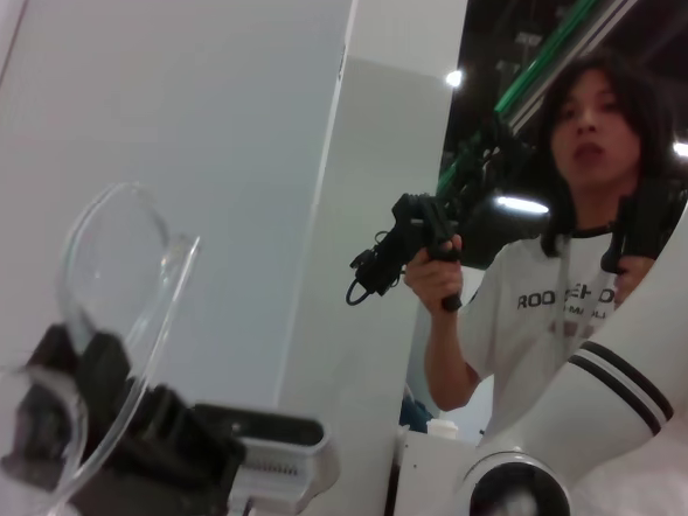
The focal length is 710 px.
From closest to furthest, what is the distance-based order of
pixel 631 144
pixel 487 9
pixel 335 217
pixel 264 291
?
pixel 264 291 < pixel 631 144 < pixel 335 217 < pixel 487 9

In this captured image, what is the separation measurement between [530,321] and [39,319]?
66.6 centimetres

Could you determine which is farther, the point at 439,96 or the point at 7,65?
the point at 439,96

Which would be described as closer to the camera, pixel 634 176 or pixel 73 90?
pixel 73 90

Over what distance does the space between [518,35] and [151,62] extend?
3.796m

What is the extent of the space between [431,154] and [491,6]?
8.680 feet

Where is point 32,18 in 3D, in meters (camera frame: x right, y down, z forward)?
(-0.365, -0.282, 0.840)

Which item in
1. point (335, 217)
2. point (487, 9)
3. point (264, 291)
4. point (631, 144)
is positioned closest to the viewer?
point (264, 291)

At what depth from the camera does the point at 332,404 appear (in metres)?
1.724

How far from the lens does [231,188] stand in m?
0.828

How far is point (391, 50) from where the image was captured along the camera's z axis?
1972 millimetres

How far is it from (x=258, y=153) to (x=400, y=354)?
1.034m

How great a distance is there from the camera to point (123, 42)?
848mm

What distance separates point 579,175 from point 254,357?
56.6cm

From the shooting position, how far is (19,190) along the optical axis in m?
0.797

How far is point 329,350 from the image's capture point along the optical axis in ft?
5.750

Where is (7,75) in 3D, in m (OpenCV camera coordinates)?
(-0.386, -0.210, 0.822)

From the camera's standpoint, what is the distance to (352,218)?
1.844 meters

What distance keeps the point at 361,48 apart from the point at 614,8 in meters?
1.600

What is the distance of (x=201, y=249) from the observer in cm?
80.5

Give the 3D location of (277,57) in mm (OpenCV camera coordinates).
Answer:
(-81, -245, 873)

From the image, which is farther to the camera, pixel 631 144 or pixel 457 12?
pixel 457 12

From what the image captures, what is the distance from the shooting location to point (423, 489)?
1.659 metres
